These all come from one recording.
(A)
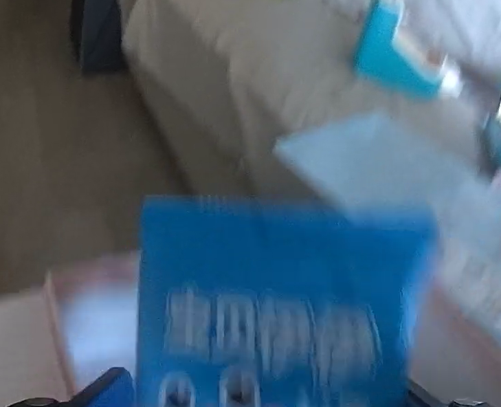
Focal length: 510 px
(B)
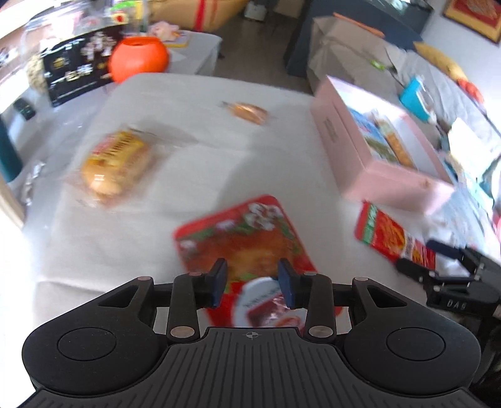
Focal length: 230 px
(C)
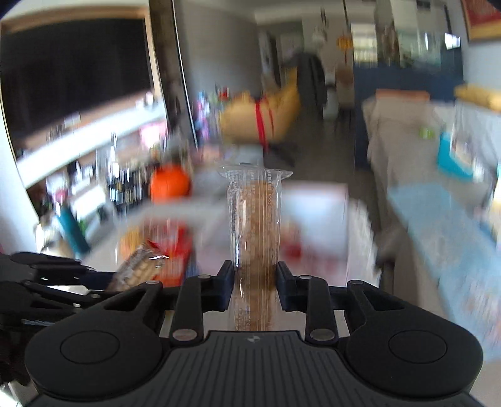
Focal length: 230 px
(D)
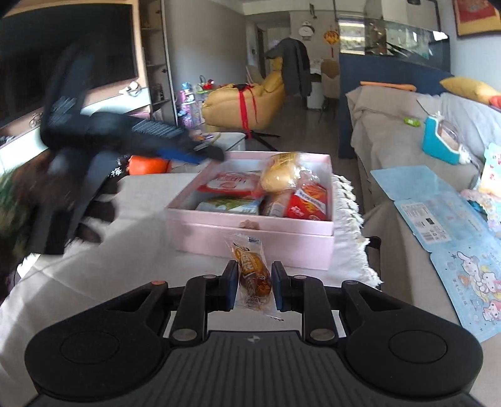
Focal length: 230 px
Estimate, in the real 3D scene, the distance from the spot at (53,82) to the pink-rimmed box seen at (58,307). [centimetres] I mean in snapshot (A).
164.0

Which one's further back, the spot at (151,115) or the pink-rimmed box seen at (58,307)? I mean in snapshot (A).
spot at (151,115)

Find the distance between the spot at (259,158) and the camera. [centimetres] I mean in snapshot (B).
26.4

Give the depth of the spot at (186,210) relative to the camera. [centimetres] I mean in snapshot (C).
53.4

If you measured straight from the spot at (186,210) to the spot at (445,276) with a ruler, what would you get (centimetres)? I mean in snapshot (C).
59.6

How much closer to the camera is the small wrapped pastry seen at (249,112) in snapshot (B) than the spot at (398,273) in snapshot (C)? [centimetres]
23.0

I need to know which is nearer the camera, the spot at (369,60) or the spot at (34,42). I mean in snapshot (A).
spot at (369,60)

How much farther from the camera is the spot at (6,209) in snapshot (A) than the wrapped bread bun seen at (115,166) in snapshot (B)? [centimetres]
93.6

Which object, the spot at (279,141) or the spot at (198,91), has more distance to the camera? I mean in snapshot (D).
spot at (198,91)

